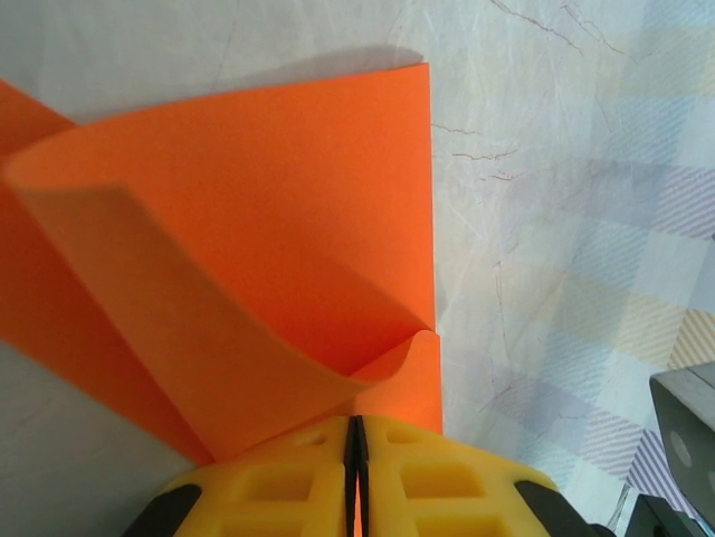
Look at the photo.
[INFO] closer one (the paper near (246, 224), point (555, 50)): the paper near (246, 224)
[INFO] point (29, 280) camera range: 4.5 cm
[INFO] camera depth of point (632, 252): 23.6 cm
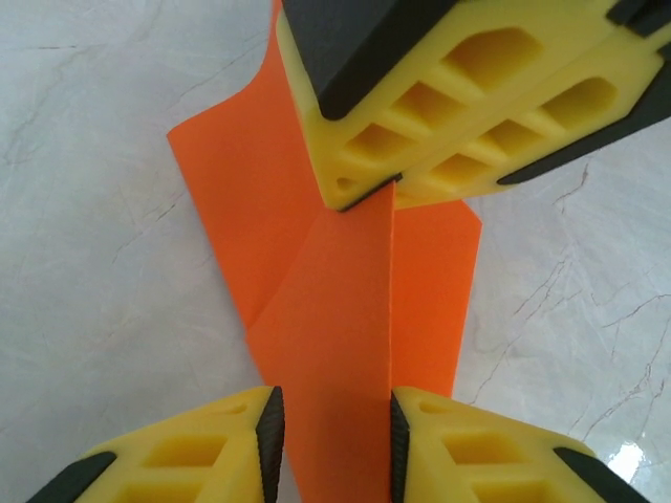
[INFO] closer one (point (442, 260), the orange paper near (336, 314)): the orange paper near (336, 314)
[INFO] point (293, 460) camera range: 11.8 cm
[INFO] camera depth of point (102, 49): 19.8 cm
